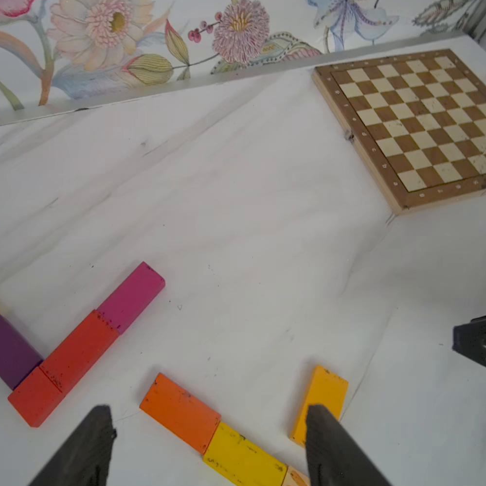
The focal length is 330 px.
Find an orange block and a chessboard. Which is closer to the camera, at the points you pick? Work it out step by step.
Orange block: at (170, 404), depth ≈ 25.8 cm
Chessboard: at (442, 145), depth ≈ 41.4 cm
Compare the depths: 25.8 < 41.4
Closer: orange block
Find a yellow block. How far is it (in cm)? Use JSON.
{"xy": [235, 457], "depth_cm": 24.4}
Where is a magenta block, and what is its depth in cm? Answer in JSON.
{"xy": [144, 282], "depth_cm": 30.5}
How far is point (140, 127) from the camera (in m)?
0.42
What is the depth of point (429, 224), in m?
0.37
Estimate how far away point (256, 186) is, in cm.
38.5
